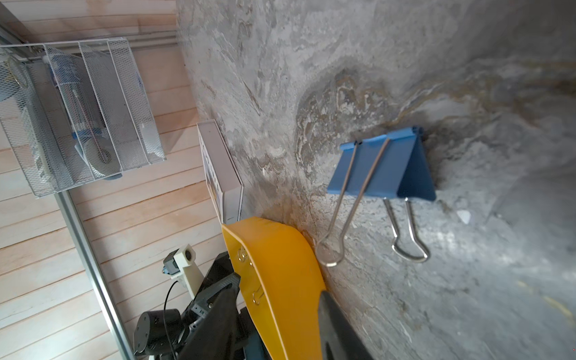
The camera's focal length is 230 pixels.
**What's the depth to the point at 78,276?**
Roughly 67.9 centimeters

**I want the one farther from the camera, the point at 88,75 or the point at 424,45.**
The point at 88,75

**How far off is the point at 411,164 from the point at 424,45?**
Roughly 4.5 centimeters

